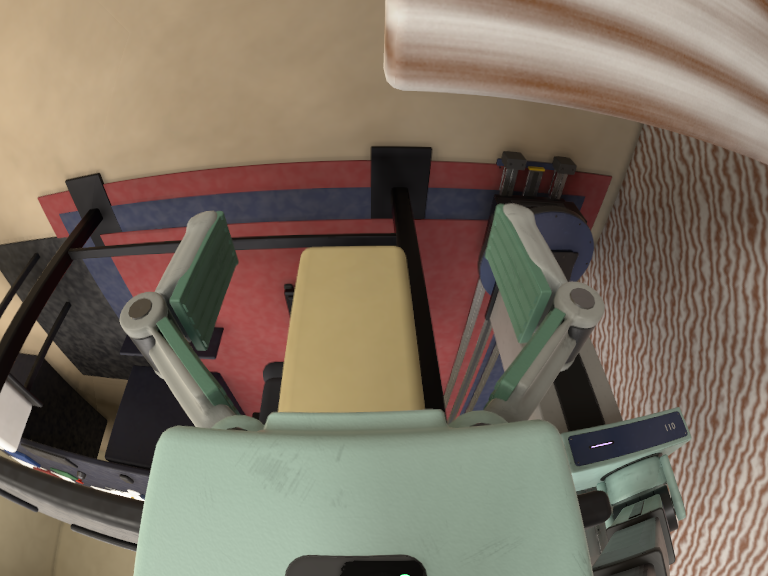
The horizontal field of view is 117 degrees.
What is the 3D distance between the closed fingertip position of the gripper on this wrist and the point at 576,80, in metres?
0.14

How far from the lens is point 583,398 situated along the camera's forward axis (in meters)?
0.96

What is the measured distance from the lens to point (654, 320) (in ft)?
3.61

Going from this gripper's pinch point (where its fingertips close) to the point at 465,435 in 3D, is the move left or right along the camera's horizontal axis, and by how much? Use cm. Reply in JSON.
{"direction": "right", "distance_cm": 2.2}

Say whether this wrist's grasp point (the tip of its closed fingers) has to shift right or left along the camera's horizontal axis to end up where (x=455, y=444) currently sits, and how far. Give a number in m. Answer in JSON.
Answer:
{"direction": "right", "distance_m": 0.020}

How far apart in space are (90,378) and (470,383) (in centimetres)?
274.7

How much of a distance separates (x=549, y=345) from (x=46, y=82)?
1612 millimetres

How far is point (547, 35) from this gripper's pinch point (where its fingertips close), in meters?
0.14

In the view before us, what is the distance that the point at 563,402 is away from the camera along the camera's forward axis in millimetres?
951

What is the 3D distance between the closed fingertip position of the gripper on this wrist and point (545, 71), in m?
0.13

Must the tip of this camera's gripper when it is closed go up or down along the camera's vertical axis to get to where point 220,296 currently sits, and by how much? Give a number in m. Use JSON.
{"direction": "down", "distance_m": 0.024}

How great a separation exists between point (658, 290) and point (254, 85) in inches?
58.70

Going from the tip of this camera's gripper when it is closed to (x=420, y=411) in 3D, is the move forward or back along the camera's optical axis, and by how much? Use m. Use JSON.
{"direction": "back", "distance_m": 0.070}

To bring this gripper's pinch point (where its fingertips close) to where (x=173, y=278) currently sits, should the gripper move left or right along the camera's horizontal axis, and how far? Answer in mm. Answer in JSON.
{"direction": "left", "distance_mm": 53}

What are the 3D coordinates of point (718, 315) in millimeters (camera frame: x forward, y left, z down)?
(793, -977, 80)

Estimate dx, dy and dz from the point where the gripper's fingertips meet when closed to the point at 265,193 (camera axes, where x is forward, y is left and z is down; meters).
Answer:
(1.107, 0.404, -0.308)

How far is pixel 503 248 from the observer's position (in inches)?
4.81

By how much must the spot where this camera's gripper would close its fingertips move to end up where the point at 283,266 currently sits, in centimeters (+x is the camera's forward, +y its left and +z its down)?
(134.3, 39.5, -6.6)

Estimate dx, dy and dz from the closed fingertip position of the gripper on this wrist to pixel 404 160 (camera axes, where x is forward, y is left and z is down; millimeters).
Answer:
(1047, -76, -395)

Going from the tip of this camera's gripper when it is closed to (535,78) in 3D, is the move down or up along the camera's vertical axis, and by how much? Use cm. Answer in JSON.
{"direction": "up", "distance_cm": 8.7}
